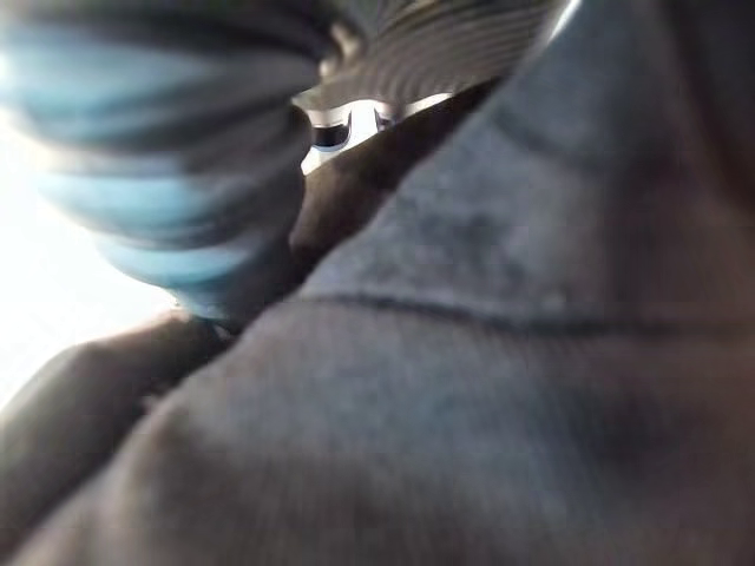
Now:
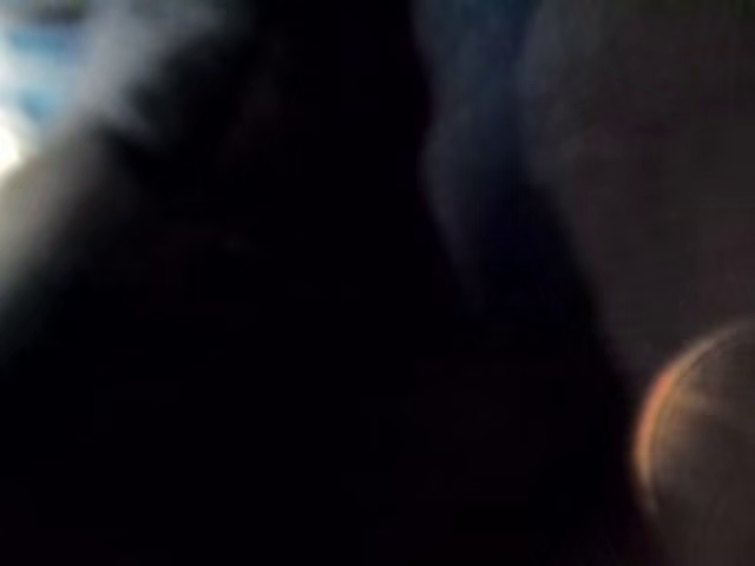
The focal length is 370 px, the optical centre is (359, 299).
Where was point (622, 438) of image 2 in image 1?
on the gripper
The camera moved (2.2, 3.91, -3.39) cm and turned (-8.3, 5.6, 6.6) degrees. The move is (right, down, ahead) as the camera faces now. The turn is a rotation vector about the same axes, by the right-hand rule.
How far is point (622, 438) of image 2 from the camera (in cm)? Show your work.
Match in image 1: it moves with the camera, so can't triangulate
Estimated depth: about 10.6 cm
